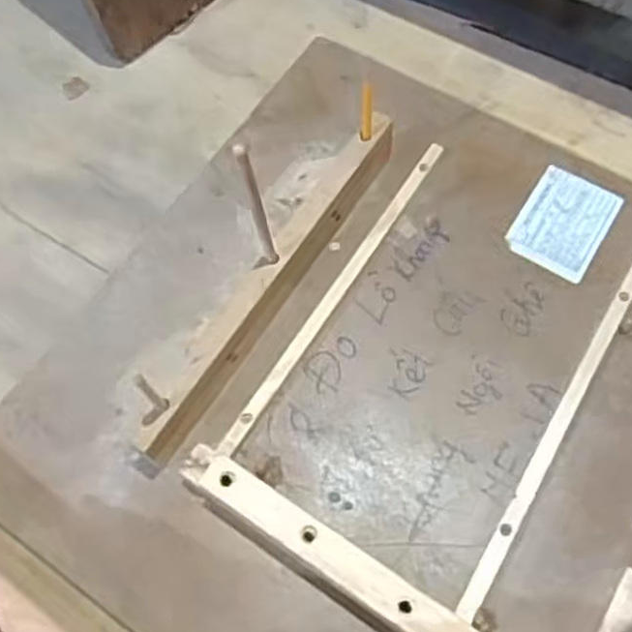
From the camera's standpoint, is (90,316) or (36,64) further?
(36,64)

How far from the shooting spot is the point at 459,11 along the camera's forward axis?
33.89 inches

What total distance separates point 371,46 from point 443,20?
0.321 ft

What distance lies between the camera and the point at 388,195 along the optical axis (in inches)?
28.99

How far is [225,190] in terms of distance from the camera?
0.754 m

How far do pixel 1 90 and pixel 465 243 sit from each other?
0.531 meters

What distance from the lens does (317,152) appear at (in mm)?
763

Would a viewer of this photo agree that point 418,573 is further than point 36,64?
No

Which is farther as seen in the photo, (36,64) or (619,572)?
(36,64)

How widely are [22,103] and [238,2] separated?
0.266 meters

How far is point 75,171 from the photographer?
784 millimetres

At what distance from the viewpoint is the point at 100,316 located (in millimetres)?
702

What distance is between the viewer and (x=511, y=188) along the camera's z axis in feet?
2.442

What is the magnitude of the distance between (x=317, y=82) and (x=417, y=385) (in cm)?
33.5

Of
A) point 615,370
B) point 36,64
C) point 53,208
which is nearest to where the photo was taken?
point 615,370

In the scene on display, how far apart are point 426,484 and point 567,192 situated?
0.315 meters

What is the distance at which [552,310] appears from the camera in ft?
2.272

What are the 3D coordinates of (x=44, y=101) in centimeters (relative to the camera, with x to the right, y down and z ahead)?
(-29.8, -23.5, 82.5)

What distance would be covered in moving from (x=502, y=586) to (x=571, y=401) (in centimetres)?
15.5

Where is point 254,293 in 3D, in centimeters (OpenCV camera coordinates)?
(-5.1, -2.0, 64.0)

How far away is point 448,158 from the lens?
0.751 m

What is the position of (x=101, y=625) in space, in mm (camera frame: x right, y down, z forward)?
(-160, 228, 603)

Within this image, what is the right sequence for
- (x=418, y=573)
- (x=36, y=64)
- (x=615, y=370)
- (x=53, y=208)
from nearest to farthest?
1. (x=418, y=573)
2. (x=615, y=370)
3. (x=53, y=208)
4. (x=36, y=64)
